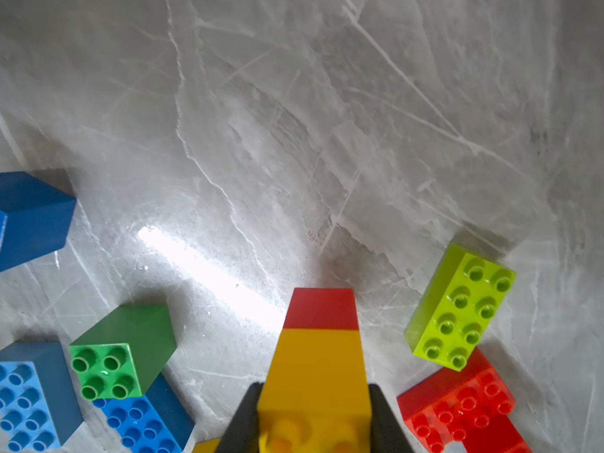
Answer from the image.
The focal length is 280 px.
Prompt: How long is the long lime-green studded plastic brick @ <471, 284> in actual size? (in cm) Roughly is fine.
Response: about 6 cm

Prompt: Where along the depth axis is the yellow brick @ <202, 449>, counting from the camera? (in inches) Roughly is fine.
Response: about 8 in

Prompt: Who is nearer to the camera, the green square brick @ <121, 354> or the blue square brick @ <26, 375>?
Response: the green square brick

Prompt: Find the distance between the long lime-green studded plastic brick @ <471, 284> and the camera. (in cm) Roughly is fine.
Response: about 16 cm

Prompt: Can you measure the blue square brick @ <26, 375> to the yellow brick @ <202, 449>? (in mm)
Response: about 118 mm

